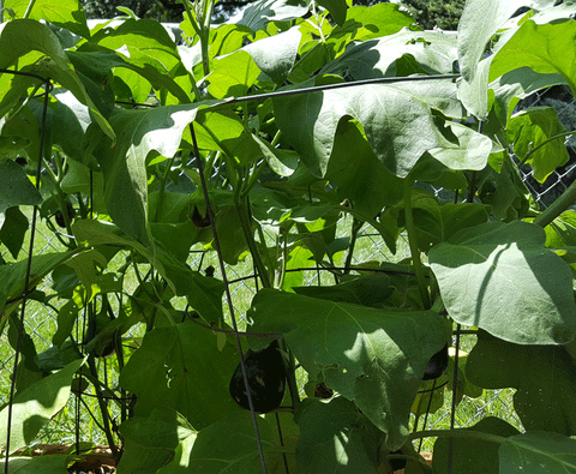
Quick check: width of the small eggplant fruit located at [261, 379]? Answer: ~2.7 inches
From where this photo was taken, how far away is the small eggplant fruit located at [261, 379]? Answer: ~47.9 inches
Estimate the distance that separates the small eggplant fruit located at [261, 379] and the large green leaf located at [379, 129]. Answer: ~14.2 inches
